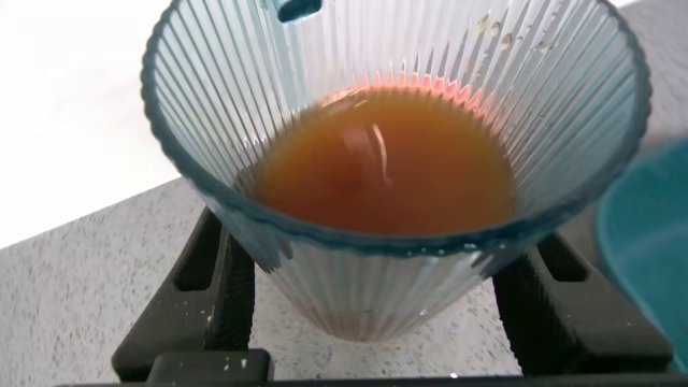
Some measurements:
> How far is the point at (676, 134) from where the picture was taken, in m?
0.300 m
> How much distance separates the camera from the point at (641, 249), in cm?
25.3 cm
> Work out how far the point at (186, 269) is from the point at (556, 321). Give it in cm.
8.3 cm
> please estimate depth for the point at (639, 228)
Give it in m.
0.252 m
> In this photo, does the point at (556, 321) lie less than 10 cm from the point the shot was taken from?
Yes
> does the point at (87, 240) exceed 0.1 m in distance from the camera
Yes
